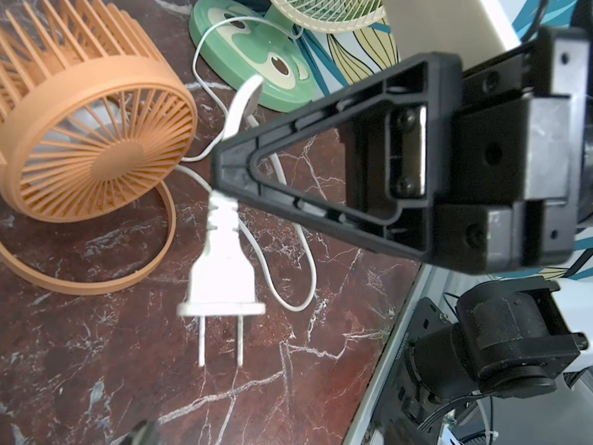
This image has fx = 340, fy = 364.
Measured in 3D, the distance from the two-pin plug at <221, 280> to the point at <519, 347> is twenty-eight centimetres.
A string stretched from the point at <108, 367> to the point at <587, 293> would measure thirty-eight centimetres.
In camera coordinates, the two-pin plug at <221, 280> has a depth of eleven centimetres.
The camera depth at the point at <112, 38> is nineteen centimetres.
From the lens, the point at <119, 173> is about twenty-three centimetres away.
